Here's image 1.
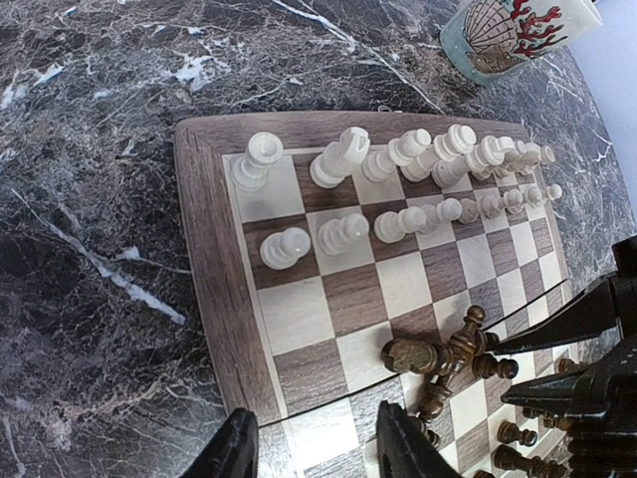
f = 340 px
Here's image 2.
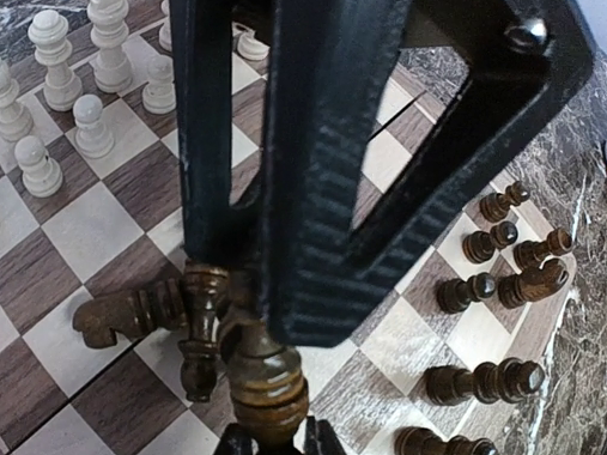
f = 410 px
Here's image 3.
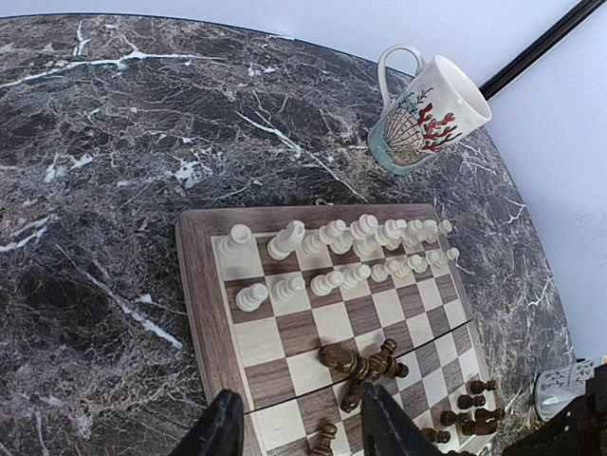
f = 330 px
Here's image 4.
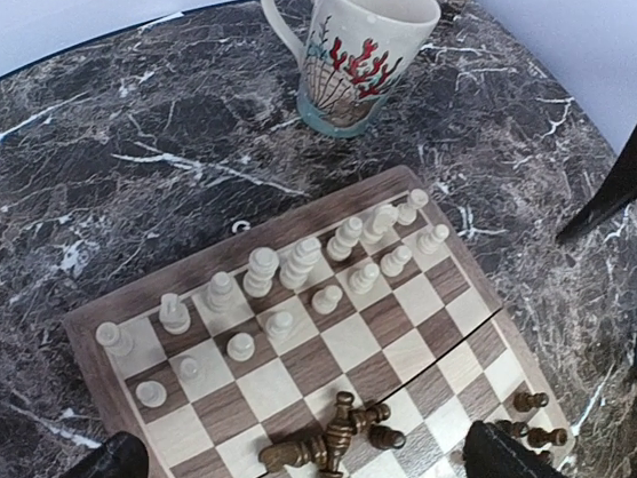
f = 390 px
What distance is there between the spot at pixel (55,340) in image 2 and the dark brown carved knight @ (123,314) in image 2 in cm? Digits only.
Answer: 3.2
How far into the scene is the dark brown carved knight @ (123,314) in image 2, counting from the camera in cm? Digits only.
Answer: 12.0
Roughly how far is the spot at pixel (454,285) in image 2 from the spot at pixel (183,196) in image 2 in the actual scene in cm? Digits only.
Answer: 12.9
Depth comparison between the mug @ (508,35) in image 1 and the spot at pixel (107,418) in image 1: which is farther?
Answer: mug @ (508,35) in image 1
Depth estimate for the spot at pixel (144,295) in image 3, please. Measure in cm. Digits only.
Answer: 20.8
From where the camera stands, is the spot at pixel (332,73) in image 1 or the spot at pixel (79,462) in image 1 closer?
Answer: spot at pixel (79,462) in image 1
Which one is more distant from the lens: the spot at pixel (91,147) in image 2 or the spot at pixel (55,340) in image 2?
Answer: spot at pixel (91,147) in image 2
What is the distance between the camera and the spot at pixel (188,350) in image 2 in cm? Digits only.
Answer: 12.6
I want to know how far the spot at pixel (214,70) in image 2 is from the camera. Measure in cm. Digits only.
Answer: 7.9
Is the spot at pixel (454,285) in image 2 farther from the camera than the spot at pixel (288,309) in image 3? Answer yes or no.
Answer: no
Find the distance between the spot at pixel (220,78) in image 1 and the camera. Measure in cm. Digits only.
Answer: 18.4
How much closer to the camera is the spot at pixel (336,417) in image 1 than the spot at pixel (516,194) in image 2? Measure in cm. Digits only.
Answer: 4.0
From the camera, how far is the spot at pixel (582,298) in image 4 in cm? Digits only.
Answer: 34.9
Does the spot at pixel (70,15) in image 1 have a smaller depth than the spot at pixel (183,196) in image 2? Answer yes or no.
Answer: no
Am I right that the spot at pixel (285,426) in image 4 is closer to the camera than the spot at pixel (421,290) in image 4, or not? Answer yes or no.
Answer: yes
